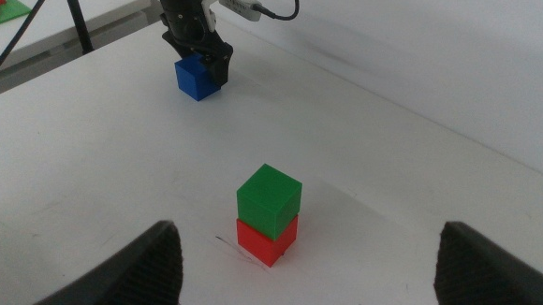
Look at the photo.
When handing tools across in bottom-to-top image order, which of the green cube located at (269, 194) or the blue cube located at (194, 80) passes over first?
the green cube
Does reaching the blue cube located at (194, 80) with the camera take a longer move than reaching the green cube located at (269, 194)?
yes
